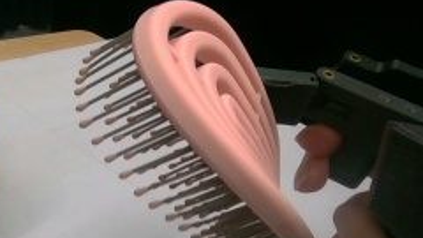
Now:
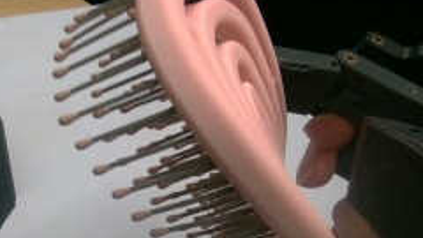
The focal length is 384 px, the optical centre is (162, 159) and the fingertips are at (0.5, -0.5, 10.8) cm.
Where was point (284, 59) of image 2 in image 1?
[268, 77]
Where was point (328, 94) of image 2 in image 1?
[313, 106]
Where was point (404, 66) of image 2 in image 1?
[378, 78]
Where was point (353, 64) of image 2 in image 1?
[331, 79]
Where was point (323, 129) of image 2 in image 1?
[313, 138]
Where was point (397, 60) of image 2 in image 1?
[372, 74]
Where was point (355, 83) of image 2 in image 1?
[337, 96]
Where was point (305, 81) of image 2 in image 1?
[289, 96]
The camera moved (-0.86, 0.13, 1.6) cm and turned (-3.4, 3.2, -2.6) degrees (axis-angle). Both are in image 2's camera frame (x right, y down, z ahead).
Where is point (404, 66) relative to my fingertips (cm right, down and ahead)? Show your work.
Same point in image 1: (378, 78)
Lens distortion: small
Corrected for the turn = (378, 78) rotated by (3.4, -3.2, 2.6) degrees = (357, 66)
Disparity in x = 357 - 404 = -47 px
Pixels from centre = 357 - 162 = 195 px
Depth = (focal length * move right - pixels from centre * move ahead) / disparity = (384 * (-0.86) - 195 * 1.6) / (-47) = (-330.24 - 312) / (-47) = -642.24 / (-47) = 13.7 cm
Right of the camera = (x - centre x) * depth / focal length = (404 - 162) * 13.7 / 384 = 8.6 cm
Down from the camera = (y - centre y) * depth / focal length = (66 - 159) * 13.7 / 384 = -3.3 cm
Offset = (right, down, depth) - fingertips = (8.6, -3.3, 13.7) - (0.5, -0.5, 10.8) = (8.1, -2.8, 2.9) cm
Between the fingers? no
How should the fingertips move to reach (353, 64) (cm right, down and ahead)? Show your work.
Same point in image 1: (331, 79)
Lens distortion: small
Corrected for the turn = (331, 79) rotated by (3.4, -3.2, 2.6) degrees = (312, 64)
Disparity in x = 312 - 353 = -41 px
Pixels from centre = 312 - 162 = 150 px
Depth = (focal length * move right - pixels from centre * move ahead) / disparity = (384 * (-0.86) - 150 * 1.6) / (-41) = (-330.24 - 240) / (-41) = -570.24 / (-41) = 13.9 cm
Right of the camera = (x - centre x) * depth / focal length = (353 - 162) * 13.9 / 384 = 6.9 cm
Down from the camera = (y - centre y) * depth / focal length = (64 - 159) * 13.9 / 384 = -3.4 cm
Offset = (right, down, depth) - fingertips = (6.9, -3.4, 13.9) - (0.5, -0.5, 10.8) = (6.4, -2.9, 3.1) cm
Between the fingers? no
